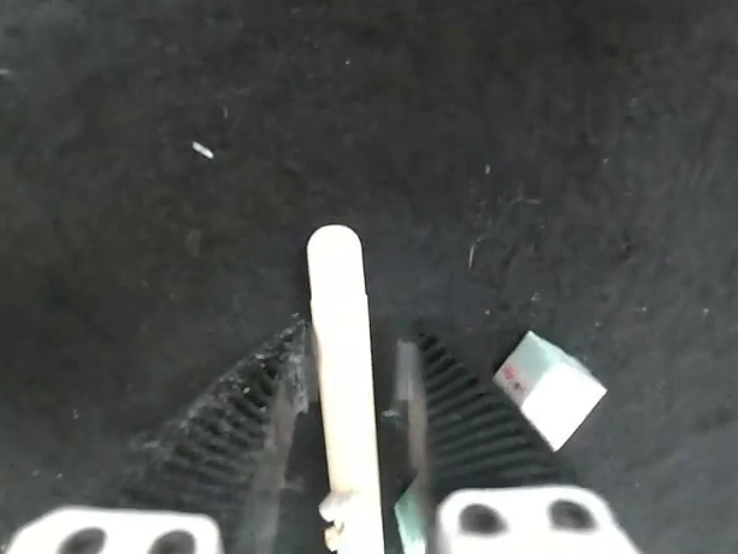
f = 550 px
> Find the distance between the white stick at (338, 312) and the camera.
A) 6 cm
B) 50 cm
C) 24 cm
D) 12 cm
D
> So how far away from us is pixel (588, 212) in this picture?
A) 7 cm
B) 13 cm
B
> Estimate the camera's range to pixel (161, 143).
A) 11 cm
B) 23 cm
A
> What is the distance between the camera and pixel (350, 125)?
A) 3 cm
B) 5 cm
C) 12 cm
C
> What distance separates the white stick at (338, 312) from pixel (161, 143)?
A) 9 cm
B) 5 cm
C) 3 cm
B
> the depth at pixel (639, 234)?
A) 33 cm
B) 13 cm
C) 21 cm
B
